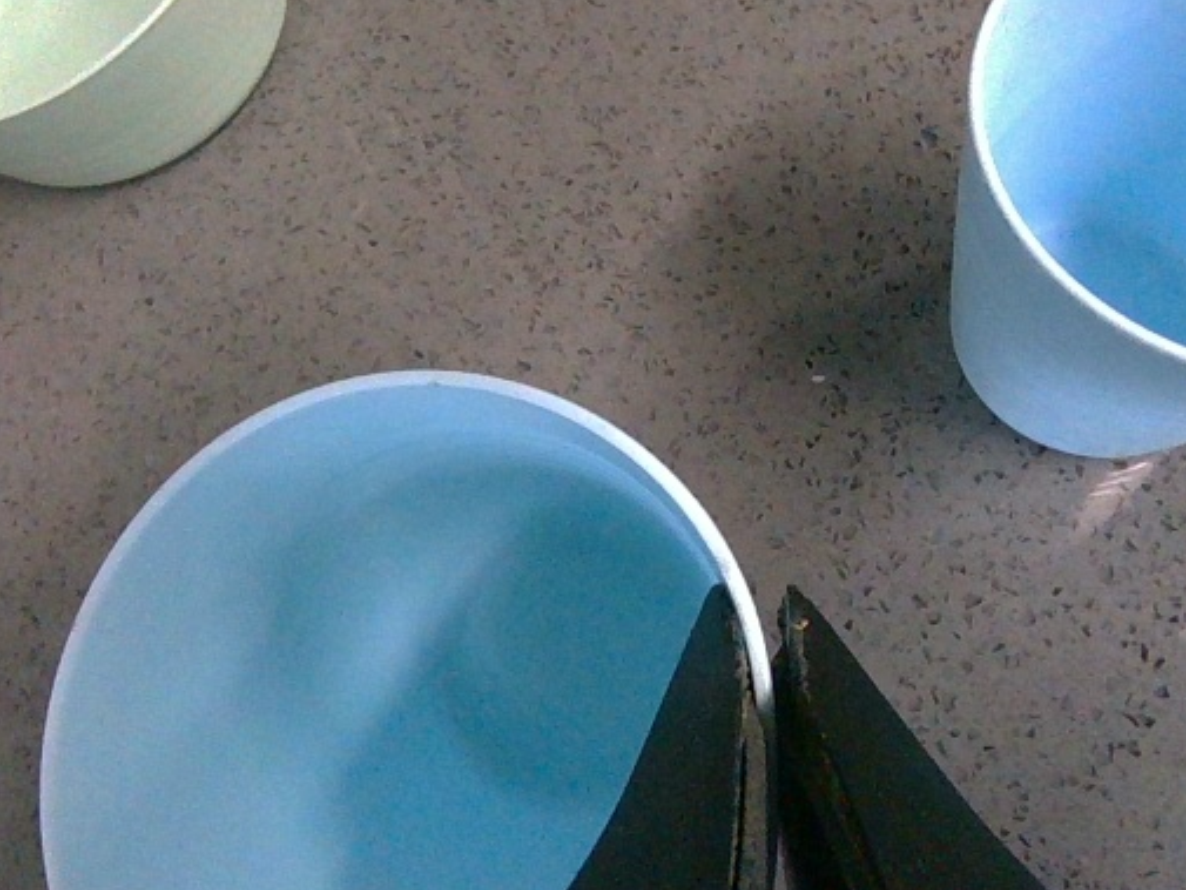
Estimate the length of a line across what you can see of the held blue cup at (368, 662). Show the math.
True size ≈ 7.1 cm
Edge pixels: (62, 662), (764, 662)
Size in the image = 764 - 62 = 702 px
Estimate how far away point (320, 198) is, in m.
0.237
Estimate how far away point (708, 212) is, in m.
0.219
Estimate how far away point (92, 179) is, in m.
0.240
